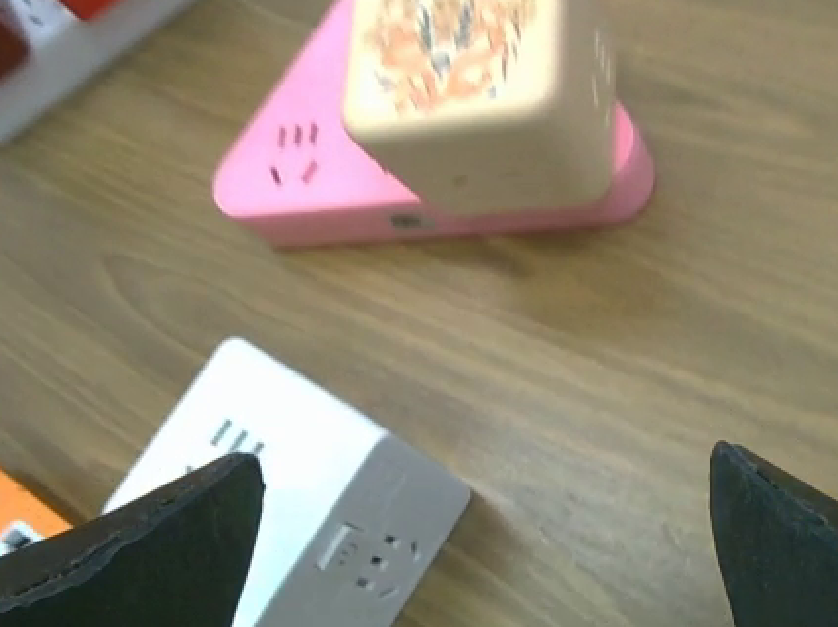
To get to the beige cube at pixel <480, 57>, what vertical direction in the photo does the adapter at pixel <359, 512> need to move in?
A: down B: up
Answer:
B
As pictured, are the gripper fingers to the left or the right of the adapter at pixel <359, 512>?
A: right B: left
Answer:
A
